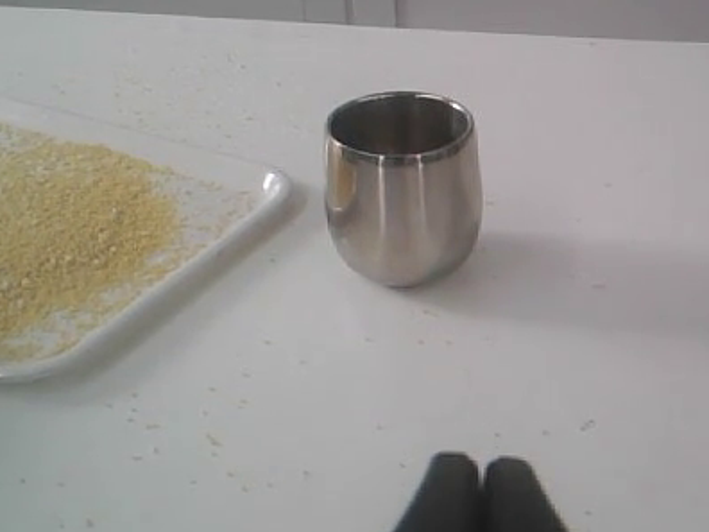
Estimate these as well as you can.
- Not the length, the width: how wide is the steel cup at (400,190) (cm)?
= 7.9
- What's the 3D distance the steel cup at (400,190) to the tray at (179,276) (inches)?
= 5.1
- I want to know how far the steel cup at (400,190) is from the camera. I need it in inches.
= 16.5
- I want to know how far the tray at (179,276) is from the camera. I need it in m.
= 0.459
